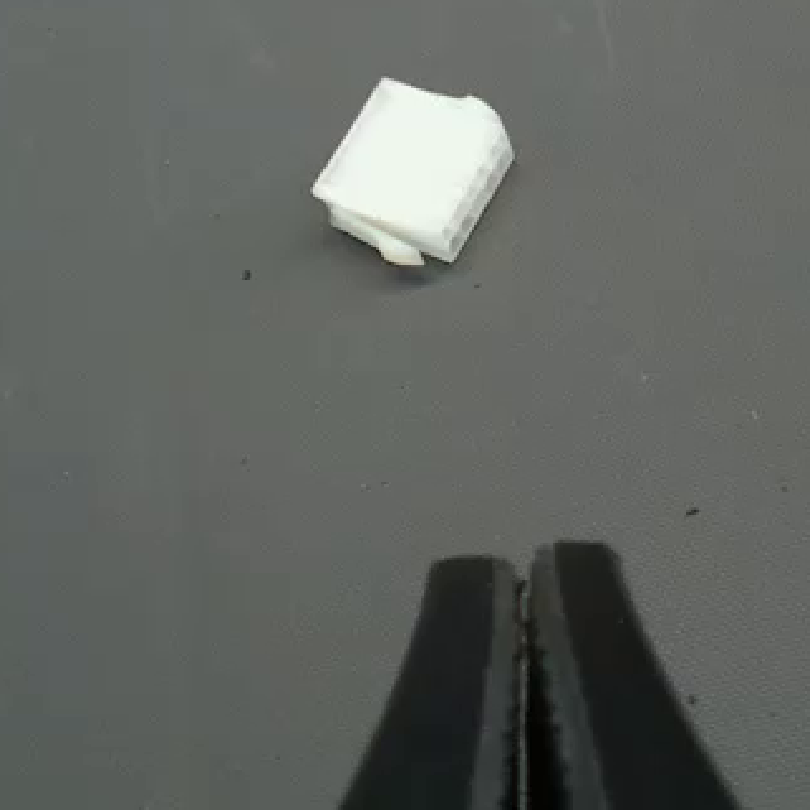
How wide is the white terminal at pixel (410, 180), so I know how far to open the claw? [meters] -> 0.027 m.
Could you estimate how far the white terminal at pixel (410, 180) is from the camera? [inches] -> 9.9 in.
